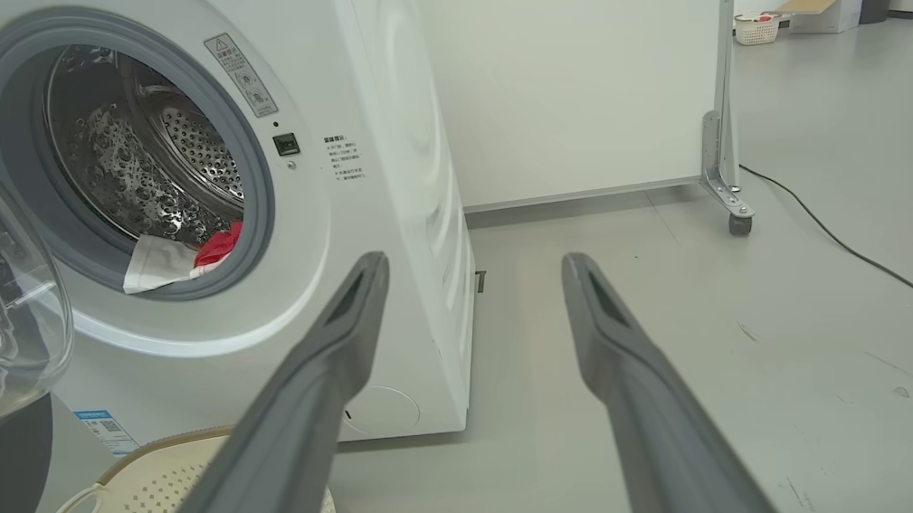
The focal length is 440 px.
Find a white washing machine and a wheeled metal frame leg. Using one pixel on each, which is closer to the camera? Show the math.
White washing machine: at (190, 24), depth ≈ 37.3 cm
Wheeled metal frame leg: at (741, 213), depth ≈ 91.5 cm
Depths: 37.3 < 91.5
Answer: white washing machine
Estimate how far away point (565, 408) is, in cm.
66.6
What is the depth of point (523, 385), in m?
0.725
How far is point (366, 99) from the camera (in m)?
0.419
